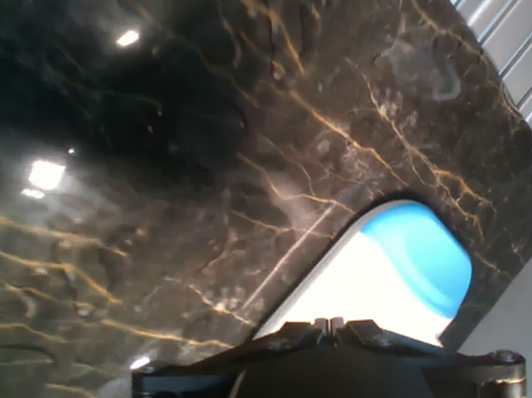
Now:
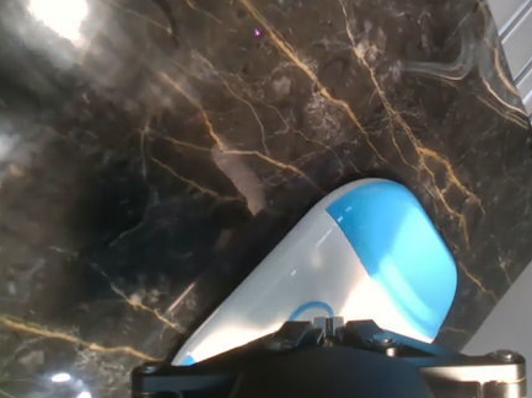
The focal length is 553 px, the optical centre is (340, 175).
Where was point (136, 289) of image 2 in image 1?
[221, 299]
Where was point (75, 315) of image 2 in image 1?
[179, 321]
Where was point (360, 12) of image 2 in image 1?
[381, 84]
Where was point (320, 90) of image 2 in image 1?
[352, 143]
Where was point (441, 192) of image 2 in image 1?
[456, 201]
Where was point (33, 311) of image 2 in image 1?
[151, 322]
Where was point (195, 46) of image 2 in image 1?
[260, 131]
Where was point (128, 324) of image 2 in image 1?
[215, 324]
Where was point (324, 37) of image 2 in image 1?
[354, 106]
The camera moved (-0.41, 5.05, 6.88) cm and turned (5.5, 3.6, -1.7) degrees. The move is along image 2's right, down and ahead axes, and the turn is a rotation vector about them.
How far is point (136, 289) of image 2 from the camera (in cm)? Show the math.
In image 1: (221, 299)
Lens distortion: small
With the camera's turn undone = (221, 299) rotated by (-5.5, -3.6, 1.7) degrees = (176, 354)
Disparity in y = 354 - 289 = 65 px
Pixels from centre = 354 - 175 = 179 px
Depth = (focal length * move down - pixels from centre * move ahead) / disparity = (553 * 5.05 - 179 * 6.88) / 65 = (2792.65 - 1231.52) / 65 = 1561.13 / 65 = 24.0 cm
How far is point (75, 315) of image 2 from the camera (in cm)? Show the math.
In image 1: (179, 321)
Lens distortion: small
With the camera's turn undone = (179, 321) rotated by (-5.5, -3.6, 1.7) degrees = (130, 378)
Disparity in y = 378 - 315 = 63 px
Pixels from centre = 378 - 175 = 203 px
Depth = (focal length * move down - pixels from centre * move ahead) / disparity = (553 * 5.05 - 203 * 6.88) / 63 = (2792.65 - 1396.64) / 63 = 1396.01 / 63 = 22.2 cm
